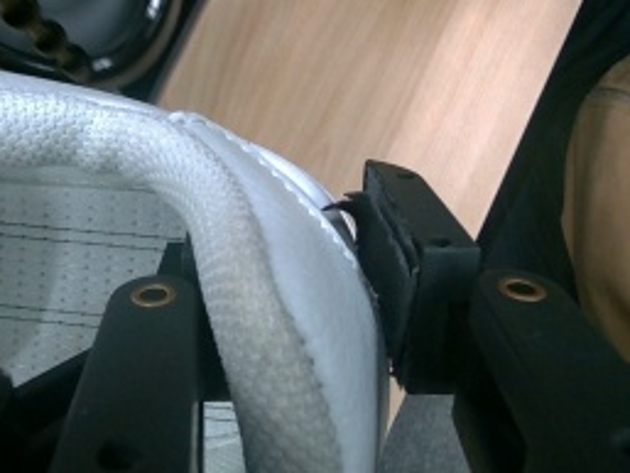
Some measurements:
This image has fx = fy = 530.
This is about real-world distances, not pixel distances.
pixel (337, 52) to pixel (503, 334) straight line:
0.347 metres.
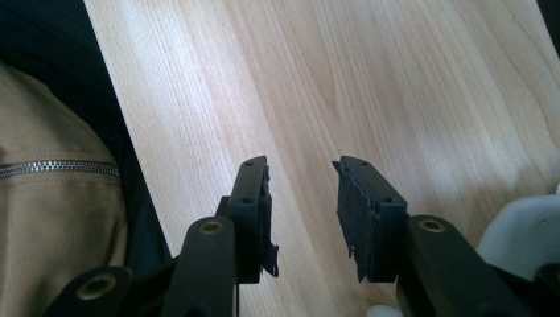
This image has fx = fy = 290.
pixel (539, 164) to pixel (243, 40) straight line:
0.182 metres.
